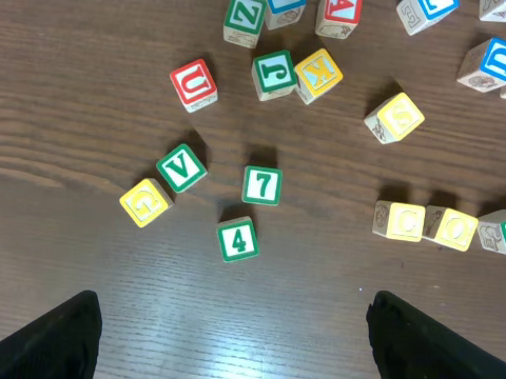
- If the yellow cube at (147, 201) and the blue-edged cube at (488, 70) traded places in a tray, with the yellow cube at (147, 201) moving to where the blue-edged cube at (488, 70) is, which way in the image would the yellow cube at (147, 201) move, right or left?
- right
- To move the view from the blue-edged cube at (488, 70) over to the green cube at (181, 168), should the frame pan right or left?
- left
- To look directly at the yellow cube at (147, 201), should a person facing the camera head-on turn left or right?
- right
